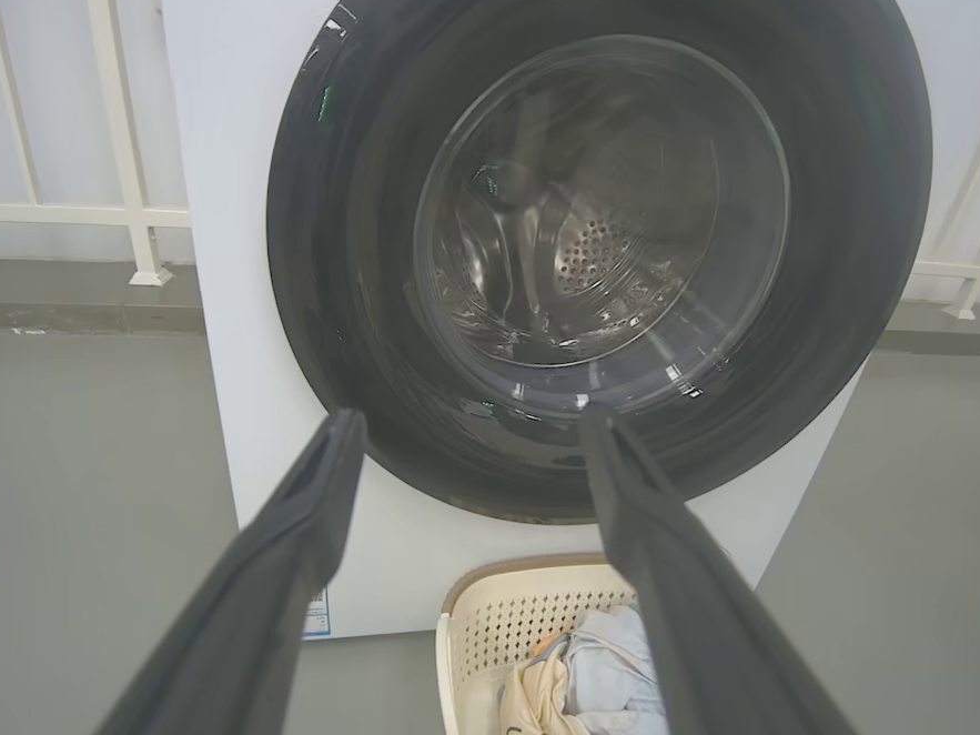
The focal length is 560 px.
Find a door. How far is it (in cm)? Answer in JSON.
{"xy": [333, 213], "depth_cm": 34.8}
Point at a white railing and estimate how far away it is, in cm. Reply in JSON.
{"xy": [1, 208], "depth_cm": 101.4}
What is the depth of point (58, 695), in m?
0.502
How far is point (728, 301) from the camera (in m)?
0.477
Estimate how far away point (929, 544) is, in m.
0.783
